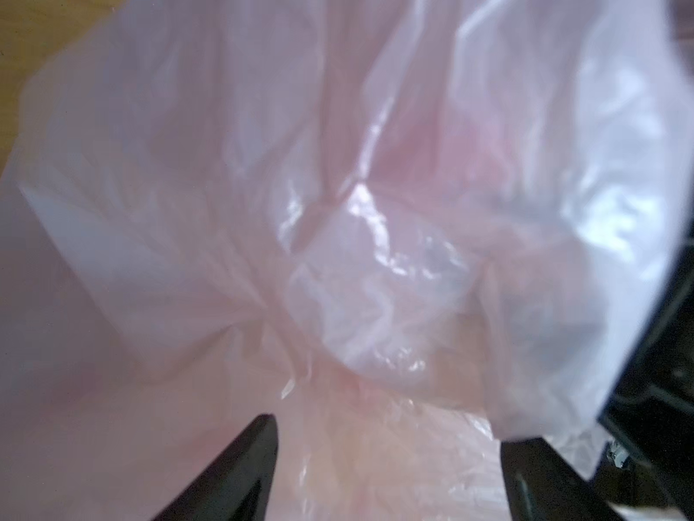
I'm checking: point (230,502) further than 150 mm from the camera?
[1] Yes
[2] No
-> 2
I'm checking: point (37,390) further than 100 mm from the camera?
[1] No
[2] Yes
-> 2
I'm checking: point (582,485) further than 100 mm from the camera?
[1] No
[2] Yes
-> 1
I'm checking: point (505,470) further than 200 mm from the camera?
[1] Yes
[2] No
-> 2
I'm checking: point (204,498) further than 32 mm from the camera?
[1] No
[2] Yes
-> 2
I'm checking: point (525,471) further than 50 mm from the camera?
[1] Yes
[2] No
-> 1
